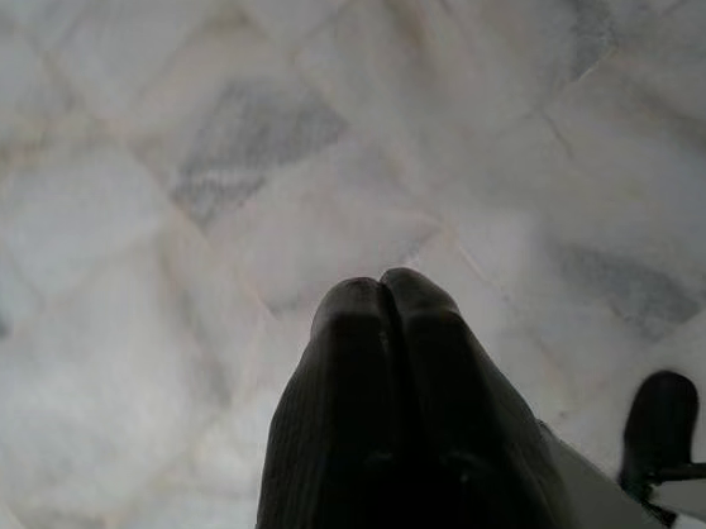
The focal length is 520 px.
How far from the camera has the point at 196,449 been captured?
0.69 m

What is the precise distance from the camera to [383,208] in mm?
681

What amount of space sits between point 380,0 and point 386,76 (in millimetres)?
108

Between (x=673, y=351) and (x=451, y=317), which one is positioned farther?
(x=673, y=351)

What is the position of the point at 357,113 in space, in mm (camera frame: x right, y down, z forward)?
(6, -203, 690)

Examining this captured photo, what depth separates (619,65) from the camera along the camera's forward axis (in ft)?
2.19

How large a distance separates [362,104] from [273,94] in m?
0.12

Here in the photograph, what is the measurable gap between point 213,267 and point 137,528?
371 millimetres

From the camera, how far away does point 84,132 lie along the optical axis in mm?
737

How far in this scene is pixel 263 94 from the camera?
27.72 inches

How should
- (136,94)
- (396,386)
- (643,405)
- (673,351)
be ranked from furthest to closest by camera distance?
1. (136,94)
2. (673,351)
3. (643,405)
4. (396,386)

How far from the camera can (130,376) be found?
0.70 meters

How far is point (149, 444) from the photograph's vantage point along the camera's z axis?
69.8cm

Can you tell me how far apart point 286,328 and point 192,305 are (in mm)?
135

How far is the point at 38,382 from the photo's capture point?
71.6 centimetres

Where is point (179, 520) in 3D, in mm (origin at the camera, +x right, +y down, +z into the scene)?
(-235, 347, 689)

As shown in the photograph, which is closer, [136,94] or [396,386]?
[396,386]

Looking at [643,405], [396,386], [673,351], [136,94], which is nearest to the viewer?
[396,386]

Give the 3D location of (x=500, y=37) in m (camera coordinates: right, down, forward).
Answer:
(0.196, -0.301, 0.680)

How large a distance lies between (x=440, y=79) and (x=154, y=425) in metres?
0.61

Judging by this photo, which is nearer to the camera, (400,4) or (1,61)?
(400,4)

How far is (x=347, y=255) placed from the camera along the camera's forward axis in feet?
2.24

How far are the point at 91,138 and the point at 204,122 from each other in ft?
0.57
